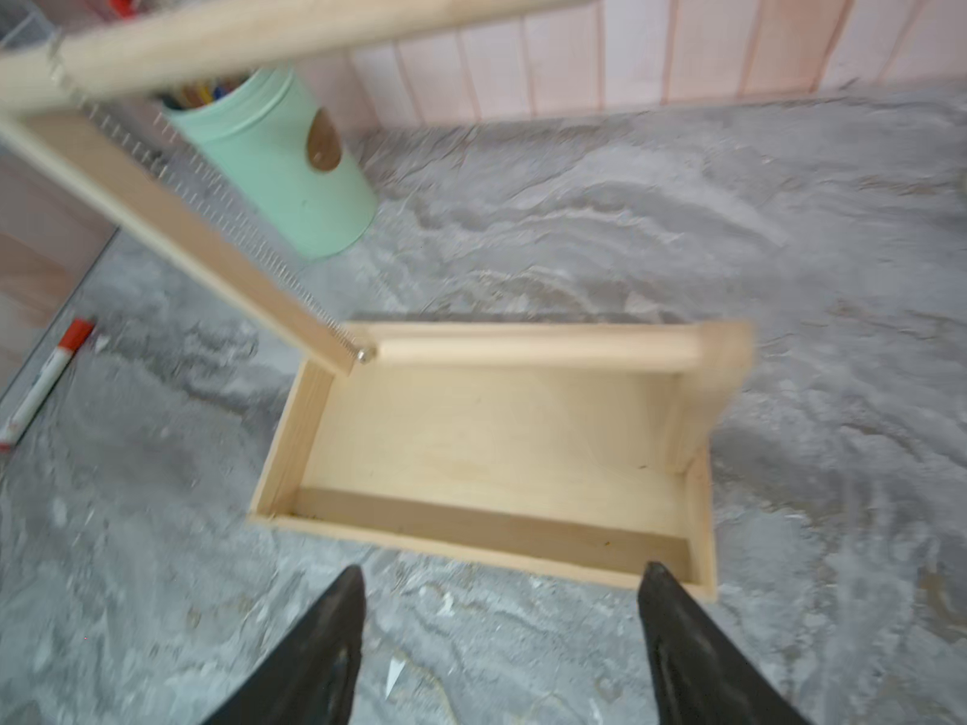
**Q: in the gripper's frame, how should the end effector translate to align with the mint-green pen cup at 257,134?**
left by 20.2 cm / up by 9.2 cm

**Please say distance from gripper finger tip until the wooden stand at 507,444.**
20.9 cm

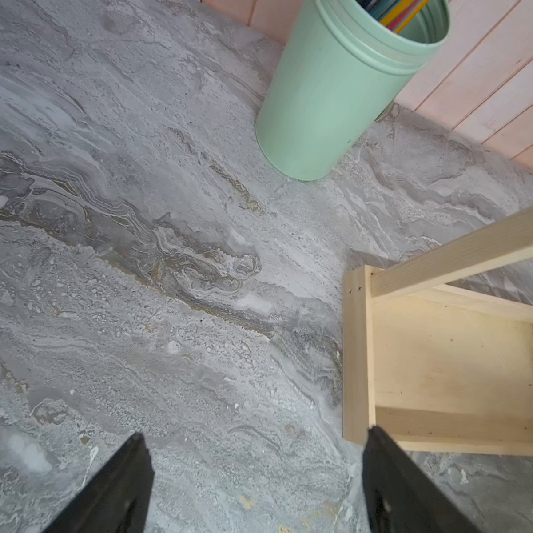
**Q: in the gripper's frame, how should the end effector translate to align with the green pencil cup at 348,63?**
right by 6.5 cm / up by 11.6 cm

